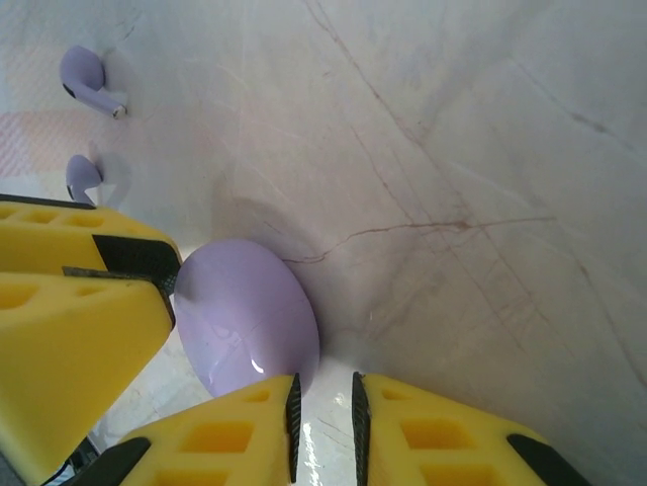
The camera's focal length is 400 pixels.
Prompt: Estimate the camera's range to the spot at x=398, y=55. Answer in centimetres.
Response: It's 6.9 cm away.

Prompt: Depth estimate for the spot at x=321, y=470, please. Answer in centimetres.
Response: The spot at x=321, y=470 sits about 12.2 cm away.

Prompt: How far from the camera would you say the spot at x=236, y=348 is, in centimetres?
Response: Somewhere near 9.3 cm.

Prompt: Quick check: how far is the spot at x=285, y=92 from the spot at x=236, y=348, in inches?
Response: Around 2.4 in.

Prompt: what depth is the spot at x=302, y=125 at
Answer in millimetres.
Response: 89 mm from the camera.

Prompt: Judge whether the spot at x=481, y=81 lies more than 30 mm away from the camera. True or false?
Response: True.

